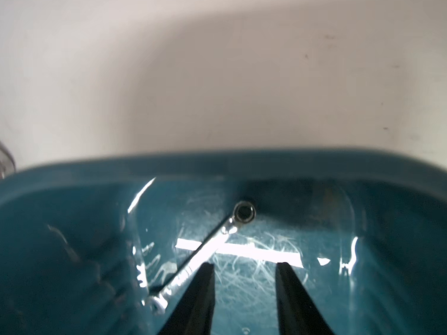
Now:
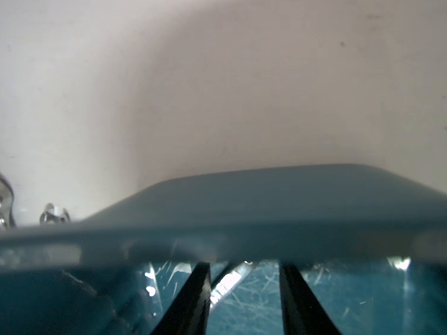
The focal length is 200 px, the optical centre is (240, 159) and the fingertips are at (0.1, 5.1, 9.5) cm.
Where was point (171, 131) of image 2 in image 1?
[163, 117]
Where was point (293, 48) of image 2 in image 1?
[267, 57]
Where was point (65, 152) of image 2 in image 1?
[67, 130]
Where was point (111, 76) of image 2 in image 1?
[114, 68]
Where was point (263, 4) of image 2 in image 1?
[244, 20]
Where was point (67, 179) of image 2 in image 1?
[67, 154]
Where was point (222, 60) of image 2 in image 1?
[209, 62]
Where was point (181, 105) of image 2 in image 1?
[173, 96]
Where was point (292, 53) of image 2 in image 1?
[266, 60]
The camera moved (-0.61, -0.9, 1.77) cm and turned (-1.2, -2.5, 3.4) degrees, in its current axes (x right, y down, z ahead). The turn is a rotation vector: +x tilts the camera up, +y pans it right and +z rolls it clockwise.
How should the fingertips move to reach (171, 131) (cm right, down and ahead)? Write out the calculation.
Same point in image 1: (163, 117)
Lens distortion: small, but non-square pixels can throw off triangulation
Estimated depth ~ 9.3 cm
Right of the camera = (x - centre x) * depth / focal length = (171 - 240) * 9.3 / 200 = -3.2 cm
Down from the camera = (y - centre y) * depth / focal length = (131 - 159) * 9.3 / 200 = -1.3 cm
Offset = (right, down, depth) - fingertips = (-3.2, -1.3, 9.3) - (0.1, 5.1, 9.5) = (-3.3, -6.4, -0.2) cm
Between the fingers? no
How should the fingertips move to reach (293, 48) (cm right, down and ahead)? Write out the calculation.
Same point in image 1: (267, 57)
Lens distortion: small
Without the rotation = (267, 57) rotated by (1.2, 2.5, -3.4) degrees = (270, 49)
Disparity in x = 270 - 293 = -23 px
Pixels from centre = 270 - 240 = 30 px
Depth = (focal length * move right - pixels from centre * move ahead) / disparity = (200 * (-0.61) - 30 * 1.77) / (-23) = (-122 - 53.1) / (-23) = -175.1 / (-23) = 7.6 cm
Right of the camera ~ 2.0 cm
Down from the camera ~ -3.9 cm
Offset = (right, down, depth) - fingertips = (2.0, -3.9, 7.6) - (0.1, 5.1, 9.5) = (1.9, -9.0, -1.9) cm
Between the fingers? no
